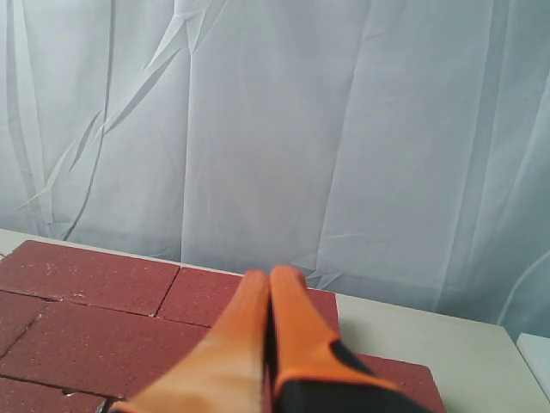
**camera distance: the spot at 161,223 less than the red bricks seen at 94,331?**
no

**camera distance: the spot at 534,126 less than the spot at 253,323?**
no

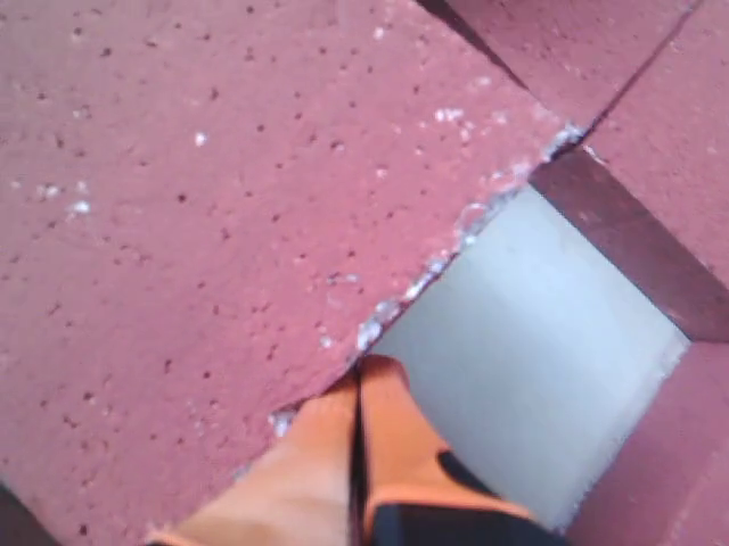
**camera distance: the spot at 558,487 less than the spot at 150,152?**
no

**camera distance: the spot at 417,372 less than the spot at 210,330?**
no

